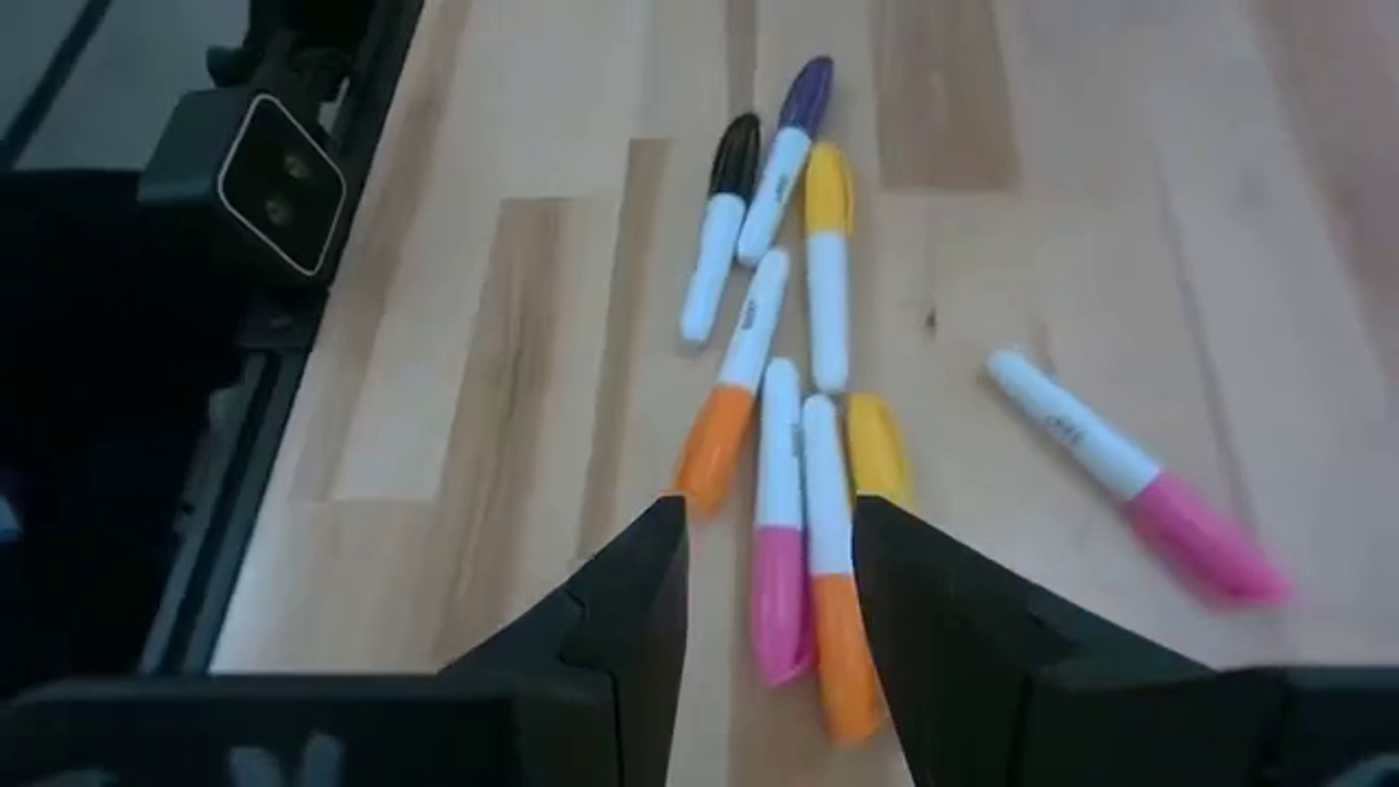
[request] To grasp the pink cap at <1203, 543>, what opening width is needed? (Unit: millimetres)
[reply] 17 millimetres
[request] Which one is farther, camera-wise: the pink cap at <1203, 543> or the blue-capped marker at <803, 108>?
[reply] the blue-capped marker
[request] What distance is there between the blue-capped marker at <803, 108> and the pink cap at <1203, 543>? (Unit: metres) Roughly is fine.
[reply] 0.17 metres
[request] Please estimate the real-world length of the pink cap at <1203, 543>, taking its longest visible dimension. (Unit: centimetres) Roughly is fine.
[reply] 4 centimetres
